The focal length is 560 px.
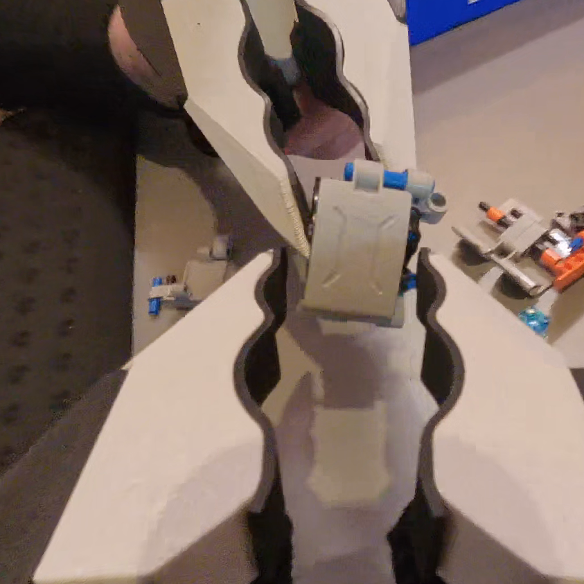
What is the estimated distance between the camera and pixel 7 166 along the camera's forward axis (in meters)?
0.397

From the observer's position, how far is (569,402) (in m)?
0.081

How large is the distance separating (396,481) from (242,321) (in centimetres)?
16.4

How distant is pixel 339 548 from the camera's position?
229 mm

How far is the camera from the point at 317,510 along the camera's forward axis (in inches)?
9.45

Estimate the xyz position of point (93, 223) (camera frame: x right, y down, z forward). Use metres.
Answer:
(-0.117, -0.040, 0.353)

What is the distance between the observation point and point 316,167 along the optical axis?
0.356 meters

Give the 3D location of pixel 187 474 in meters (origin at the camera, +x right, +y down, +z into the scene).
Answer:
(-0.013, 0.024, 0.075)

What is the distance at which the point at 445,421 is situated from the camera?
8.0cm

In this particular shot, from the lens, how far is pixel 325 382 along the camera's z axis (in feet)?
0.902

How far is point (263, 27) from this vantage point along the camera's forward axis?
21.8cm

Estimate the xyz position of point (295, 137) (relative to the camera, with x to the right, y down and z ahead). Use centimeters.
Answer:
(0.3, -6.7, 24.7)

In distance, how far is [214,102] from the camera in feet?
0.572
